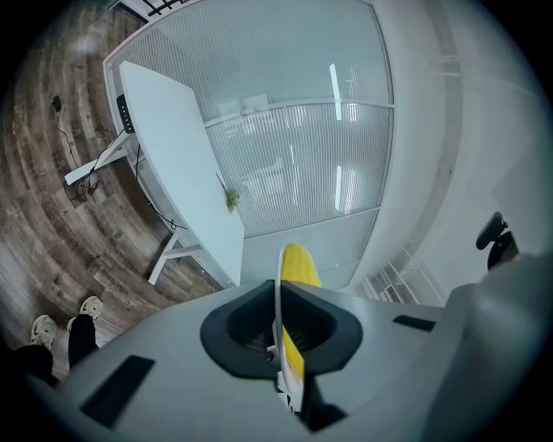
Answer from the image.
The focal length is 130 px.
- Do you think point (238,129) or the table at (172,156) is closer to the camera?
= table at (172,156)
